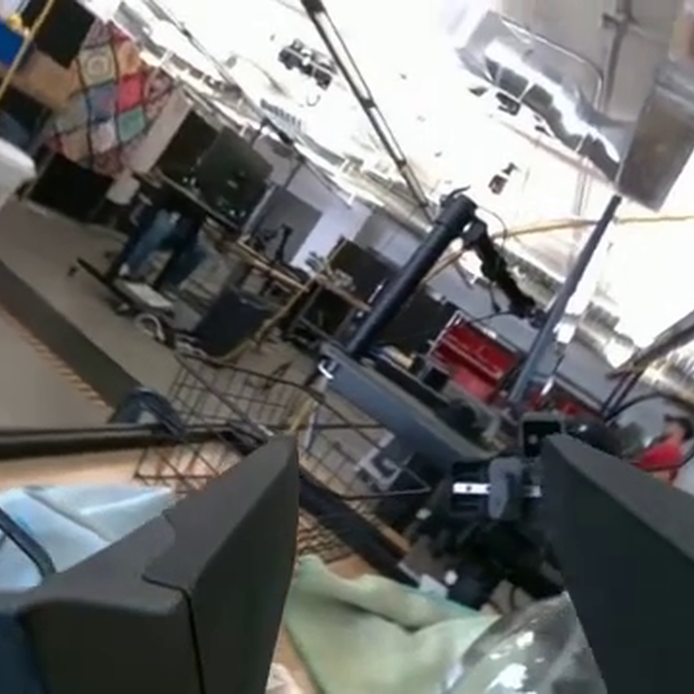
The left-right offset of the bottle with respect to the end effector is 7 centimetres to the right.
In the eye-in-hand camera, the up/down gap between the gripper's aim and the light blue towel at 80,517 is 18 centimetres down.
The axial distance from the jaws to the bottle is 15 centimetres.
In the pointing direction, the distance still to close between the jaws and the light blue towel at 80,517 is 24 centimetres.
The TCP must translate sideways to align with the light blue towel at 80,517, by 19 centimetres to the left.
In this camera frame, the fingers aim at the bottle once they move down.
